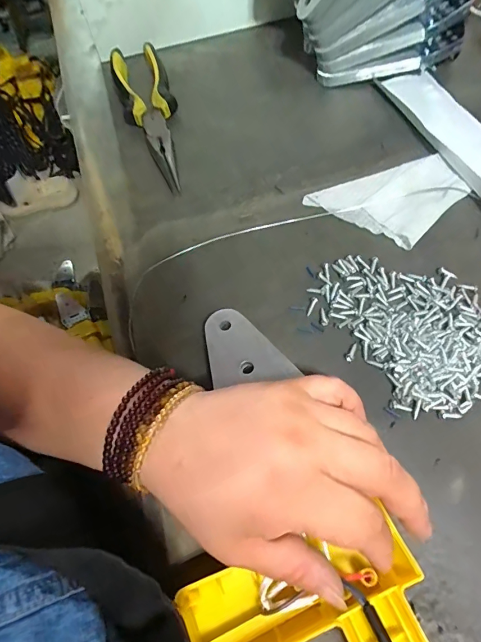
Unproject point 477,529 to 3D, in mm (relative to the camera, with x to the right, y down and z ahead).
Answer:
(135, 118, 227)

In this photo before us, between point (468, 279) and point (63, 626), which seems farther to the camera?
point (468, 279)

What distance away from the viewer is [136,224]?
33.9 centimetres

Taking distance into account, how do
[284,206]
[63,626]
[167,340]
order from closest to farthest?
[63,626], [167,340], [284,206]

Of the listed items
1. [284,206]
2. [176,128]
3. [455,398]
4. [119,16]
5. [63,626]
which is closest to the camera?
[63,626]

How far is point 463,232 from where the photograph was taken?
1.029ft

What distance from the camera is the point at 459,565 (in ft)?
0.720

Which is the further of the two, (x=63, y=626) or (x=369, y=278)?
(x=369, y=278)

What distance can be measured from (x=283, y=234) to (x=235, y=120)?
14.8cm

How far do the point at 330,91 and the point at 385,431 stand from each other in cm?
35.0

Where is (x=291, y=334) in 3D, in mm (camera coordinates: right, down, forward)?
(37, 9, 288)

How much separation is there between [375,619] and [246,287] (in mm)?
215

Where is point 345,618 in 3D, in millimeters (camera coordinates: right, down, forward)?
(50, 141, 190)

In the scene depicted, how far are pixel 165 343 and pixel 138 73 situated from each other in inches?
13.74

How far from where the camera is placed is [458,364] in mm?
259

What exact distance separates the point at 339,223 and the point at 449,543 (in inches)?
9.18

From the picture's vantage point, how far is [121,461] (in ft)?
0.645

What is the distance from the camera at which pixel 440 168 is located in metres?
0.343

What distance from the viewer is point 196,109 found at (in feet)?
1.332

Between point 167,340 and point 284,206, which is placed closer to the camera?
point 167,340

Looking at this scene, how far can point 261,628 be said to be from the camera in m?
0.203

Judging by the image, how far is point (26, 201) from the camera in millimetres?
1269

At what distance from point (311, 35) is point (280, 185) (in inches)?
6.22
